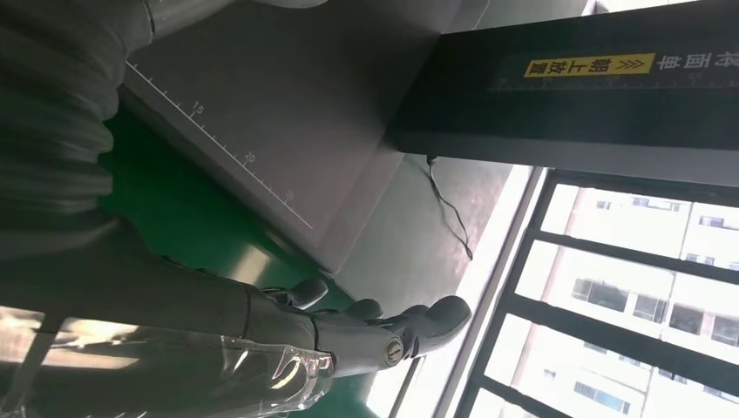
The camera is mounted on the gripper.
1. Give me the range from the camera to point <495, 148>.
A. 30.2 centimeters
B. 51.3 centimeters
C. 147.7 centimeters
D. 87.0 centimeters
A
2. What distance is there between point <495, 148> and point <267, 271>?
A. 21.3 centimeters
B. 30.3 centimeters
A
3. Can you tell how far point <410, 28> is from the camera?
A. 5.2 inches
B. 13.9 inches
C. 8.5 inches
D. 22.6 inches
B
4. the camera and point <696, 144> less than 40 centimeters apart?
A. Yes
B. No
A
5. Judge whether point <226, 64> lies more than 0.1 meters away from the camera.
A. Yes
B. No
A
